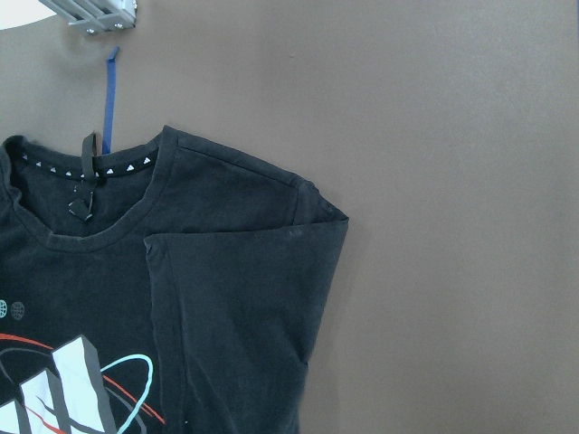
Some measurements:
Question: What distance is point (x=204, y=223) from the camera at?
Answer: About 35.7 centimetres

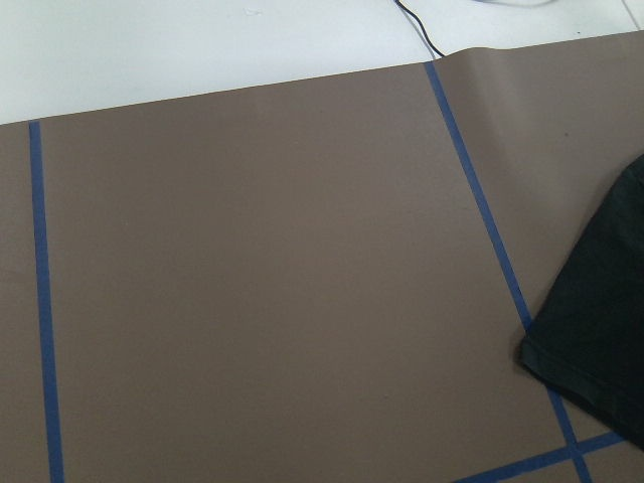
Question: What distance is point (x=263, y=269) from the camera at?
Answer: About 41.2 centimetres

